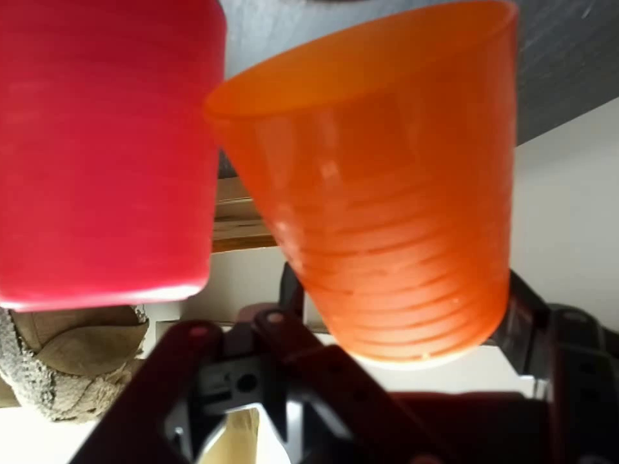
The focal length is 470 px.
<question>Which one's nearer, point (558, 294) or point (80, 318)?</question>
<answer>point (558, 294)</answer>
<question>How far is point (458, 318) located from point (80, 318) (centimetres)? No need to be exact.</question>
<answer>about 124 centimetres</answer>
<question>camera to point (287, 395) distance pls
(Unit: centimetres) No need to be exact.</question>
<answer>about 11 centimetres</answer>
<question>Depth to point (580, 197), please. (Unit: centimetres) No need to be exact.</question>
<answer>about 48 centimetres</answer>
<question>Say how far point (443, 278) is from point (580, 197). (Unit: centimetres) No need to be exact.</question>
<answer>about 45 centimetres</answer>
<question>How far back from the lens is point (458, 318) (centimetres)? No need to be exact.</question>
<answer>about 12 centimetres</answer>
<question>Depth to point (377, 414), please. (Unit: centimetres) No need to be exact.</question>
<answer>about 8 centimetres</answer>
